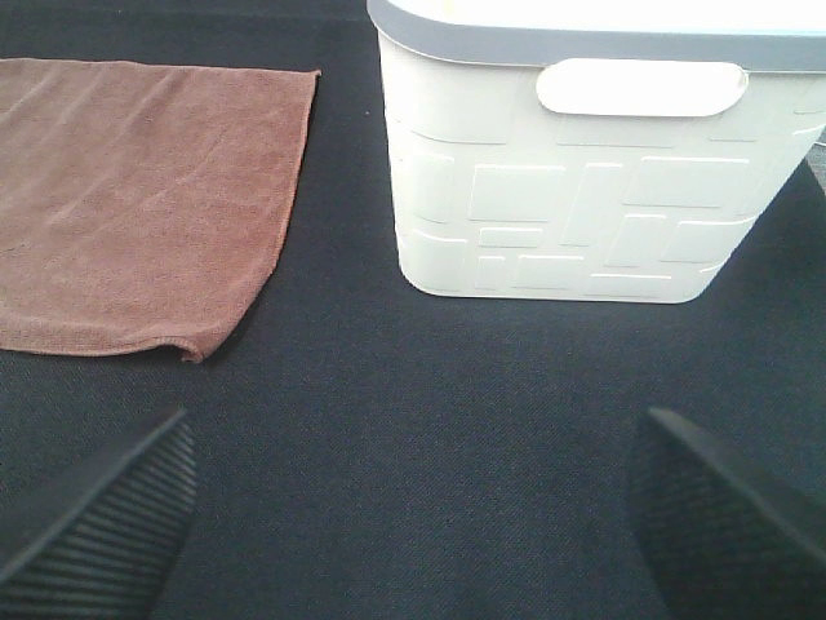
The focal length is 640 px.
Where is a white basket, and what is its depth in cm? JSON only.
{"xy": [581, 194], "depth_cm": 33.8}
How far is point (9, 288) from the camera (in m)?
0.415
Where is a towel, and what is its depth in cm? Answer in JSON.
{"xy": [136, 199], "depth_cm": 46.6}
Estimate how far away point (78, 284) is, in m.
0.418
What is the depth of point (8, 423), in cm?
35.9
